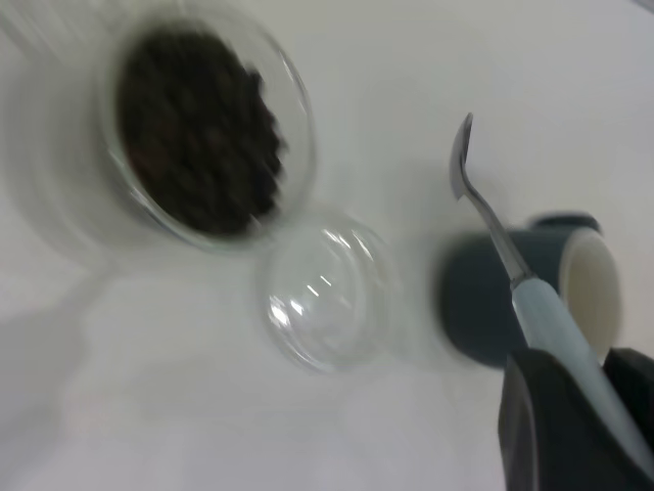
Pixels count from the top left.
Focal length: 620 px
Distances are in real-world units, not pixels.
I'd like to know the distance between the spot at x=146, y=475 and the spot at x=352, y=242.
0.169 meters
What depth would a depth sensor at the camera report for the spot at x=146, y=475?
0.279 meters
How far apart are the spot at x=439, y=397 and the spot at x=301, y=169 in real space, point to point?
0.178 meters
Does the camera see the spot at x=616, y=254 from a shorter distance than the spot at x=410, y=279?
No
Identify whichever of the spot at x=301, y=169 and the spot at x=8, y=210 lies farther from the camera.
The spot at x=301, y=169
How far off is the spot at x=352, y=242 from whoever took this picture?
0.373 meters
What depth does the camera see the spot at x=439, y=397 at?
0.413 meters
